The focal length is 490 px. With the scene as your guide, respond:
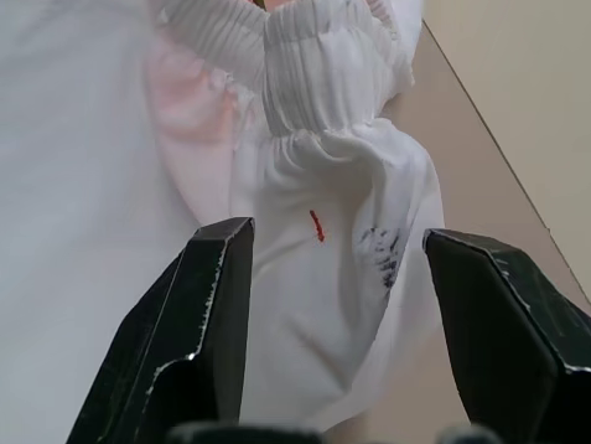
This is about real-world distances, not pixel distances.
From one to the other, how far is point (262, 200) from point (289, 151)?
1.9cm

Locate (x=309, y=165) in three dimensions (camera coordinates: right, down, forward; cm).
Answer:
(0.3, -1.4, 12.1)

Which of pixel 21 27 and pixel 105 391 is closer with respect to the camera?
pixel 105 391

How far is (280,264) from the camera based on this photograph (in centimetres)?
13.5

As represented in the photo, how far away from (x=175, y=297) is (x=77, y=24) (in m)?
0.24

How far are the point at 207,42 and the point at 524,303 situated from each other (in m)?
0.14

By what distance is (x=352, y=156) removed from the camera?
115 millimetres

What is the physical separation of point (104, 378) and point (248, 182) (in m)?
0.09

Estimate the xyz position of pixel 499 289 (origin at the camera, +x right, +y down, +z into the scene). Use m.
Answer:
(0.029, 0.010, 0.069)

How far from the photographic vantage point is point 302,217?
131mm

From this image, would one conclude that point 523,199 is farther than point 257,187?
Yes

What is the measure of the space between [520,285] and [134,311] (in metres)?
0.05

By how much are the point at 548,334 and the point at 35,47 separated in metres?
0.27

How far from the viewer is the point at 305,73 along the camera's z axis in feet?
0.38

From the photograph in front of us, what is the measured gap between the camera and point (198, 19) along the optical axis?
160mm

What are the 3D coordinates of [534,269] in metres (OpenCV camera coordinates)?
(0.036, 0.007, 0.072)

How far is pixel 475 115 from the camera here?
0.36 meters

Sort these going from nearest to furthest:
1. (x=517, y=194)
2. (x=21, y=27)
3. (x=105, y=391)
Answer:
(x=105, y=391) → (x=21, y=27) → (x=517, y=194)

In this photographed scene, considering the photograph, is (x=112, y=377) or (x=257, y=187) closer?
(x=112, y=377)

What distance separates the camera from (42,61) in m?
0.25

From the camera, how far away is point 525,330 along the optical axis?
63mm

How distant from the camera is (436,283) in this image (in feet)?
0.31

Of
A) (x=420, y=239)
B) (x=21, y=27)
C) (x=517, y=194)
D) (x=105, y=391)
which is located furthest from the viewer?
(x=517, y=194)
